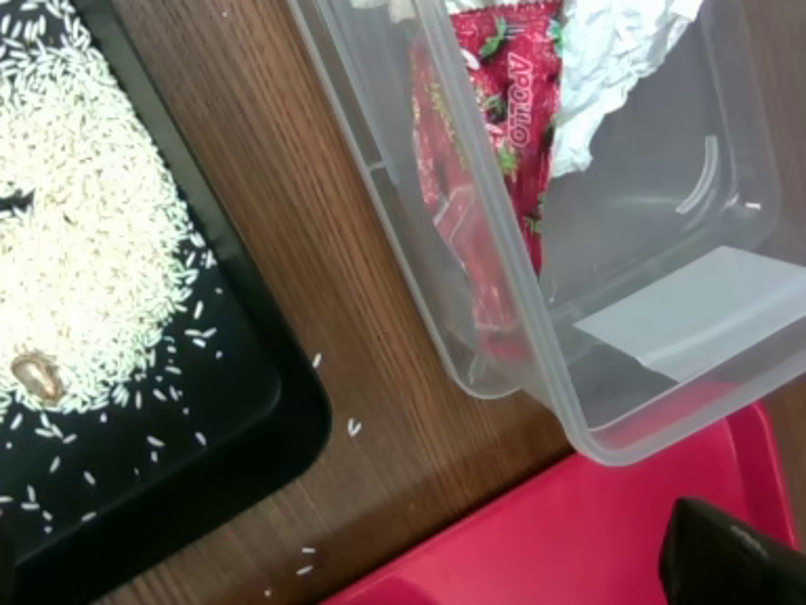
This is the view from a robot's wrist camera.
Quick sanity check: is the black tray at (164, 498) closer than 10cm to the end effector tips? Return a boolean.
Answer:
false
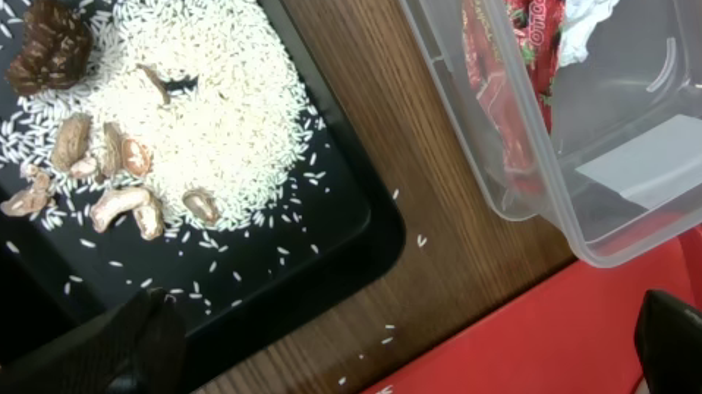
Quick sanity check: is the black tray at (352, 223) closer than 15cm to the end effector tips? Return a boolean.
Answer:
false
